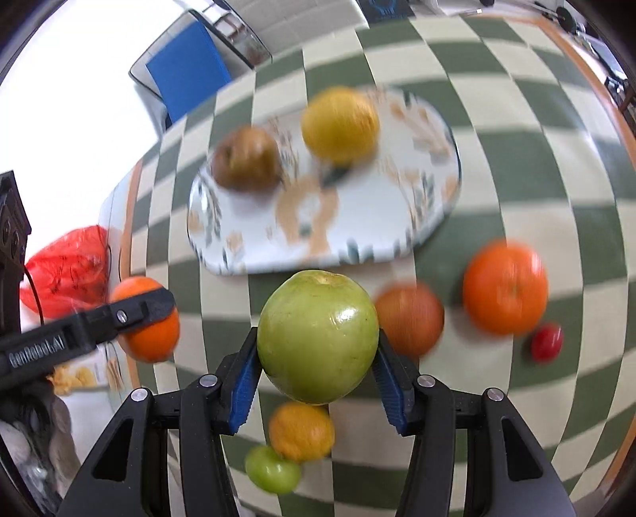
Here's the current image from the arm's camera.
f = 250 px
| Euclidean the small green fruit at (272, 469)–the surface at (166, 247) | 0.323 m |
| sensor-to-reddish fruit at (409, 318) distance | 0.133 m |
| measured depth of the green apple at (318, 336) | 0.083 m |
